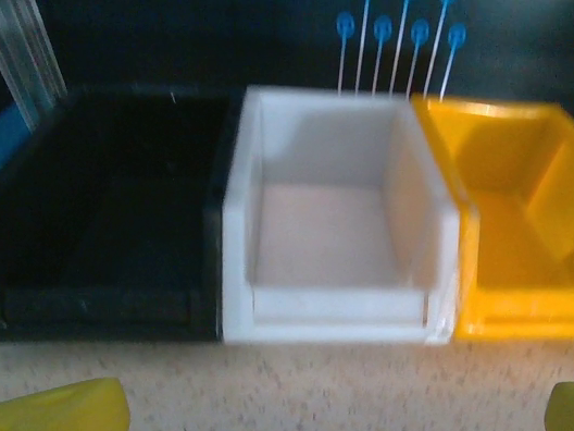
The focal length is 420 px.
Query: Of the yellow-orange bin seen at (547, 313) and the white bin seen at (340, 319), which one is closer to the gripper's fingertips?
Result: the white bin
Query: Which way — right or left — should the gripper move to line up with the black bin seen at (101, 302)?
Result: left
